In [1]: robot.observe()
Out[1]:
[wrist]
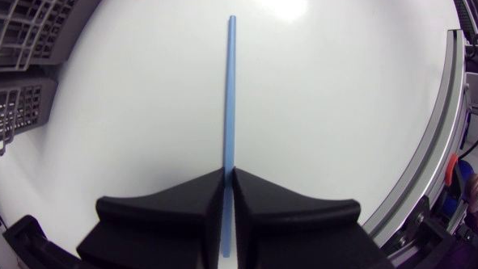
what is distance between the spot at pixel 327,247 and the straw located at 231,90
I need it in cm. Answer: 8.9
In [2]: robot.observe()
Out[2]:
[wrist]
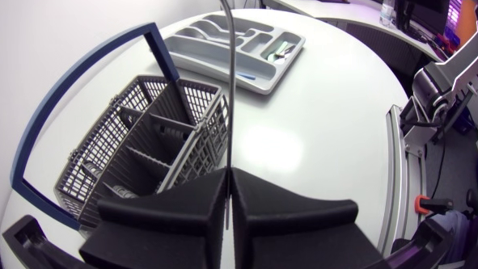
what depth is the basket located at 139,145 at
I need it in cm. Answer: 19.8
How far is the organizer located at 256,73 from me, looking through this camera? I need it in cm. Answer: 40.3
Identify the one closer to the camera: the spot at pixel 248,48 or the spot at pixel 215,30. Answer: spot at pixel 248,48
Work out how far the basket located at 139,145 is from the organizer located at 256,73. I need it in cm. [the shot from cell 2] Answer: 30.2
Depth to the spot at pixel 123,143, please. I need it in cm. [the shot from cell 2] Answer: 17.6
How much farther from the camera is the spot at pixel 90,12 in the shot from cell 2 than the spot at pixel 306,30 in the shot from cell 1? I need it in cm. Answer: 27.0
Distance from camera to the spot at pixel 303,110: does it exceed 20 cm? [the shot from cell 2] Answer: yes
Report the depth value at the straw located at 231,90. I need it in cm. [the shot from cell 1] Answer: 10.2
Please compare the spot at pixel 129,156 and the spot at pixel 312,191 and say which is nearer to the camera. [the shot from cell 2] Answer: spot at pixel 129,156
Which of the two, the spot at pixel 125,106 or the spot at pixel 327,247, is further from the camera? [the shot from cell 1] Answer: spot at pixel 125,106
